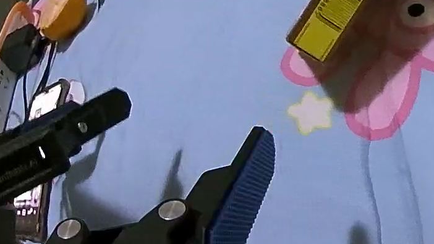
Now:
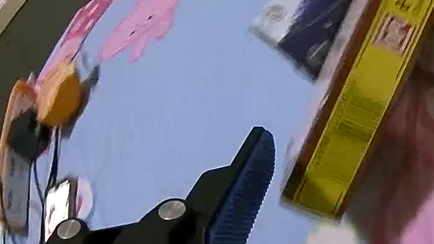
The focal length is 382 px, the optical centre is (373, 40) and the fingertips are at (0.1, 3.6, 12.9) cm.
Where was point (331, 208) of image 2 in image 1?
[320, 55]
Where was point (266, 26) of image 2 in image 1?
out of view
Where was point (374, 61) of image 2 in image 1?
out of view
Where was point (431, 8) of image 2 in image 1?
out of view
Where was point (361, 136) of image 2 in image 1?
out of view
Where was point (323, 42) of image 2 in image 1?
out of view
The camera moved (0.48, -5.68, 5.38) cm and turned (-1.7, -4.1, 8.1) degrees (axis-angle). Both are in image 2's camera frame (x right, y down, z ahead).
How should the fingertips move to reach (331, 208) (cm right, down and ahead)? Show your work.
In image 1: (320, 55)
Lens distortion: too large to triangulate
Depth by eye ≈ 12.5 cm
Right of the camera ≈ -1.5 cm
Down from the camera ≈ 6.0 cm
From the fingertips = (right, down, depth) - fingertips = (-1.5, 6.0, 12.5) - (0.1, 3.6, 12.9) = (-1.6, 2.4, -0.4) cm
Between the fingers? no
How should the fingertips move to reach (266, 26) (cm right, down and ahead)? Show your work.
In image 1: out of view, so can't triangulate
Depth by eye ≈ 18.4 cm
Right of the camera ≈ -5.4 cm
Down from the camera ≈ -0.7 cm
From the fingertips = (right, down, depth) - fingertips = (-5.4, -0.7, 18.4) - (0.1, 3.6, 12.9) = (-5.5, -4.3, 5.5) cm
Between the fingers? no
